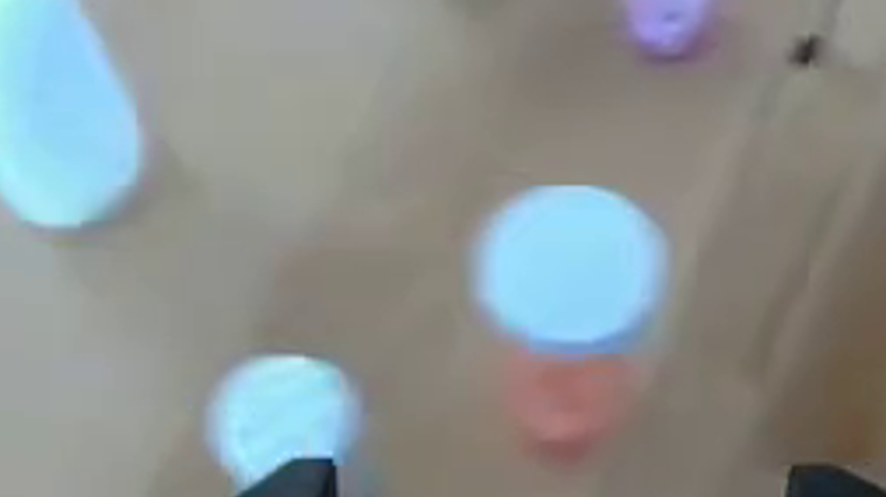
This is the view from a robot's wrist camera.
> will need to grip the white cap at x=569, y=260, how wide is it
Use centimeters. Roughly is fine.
Around 3 centimeters.
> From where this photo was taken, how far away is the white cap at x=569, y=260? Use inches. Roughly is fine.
Around 7 inches.
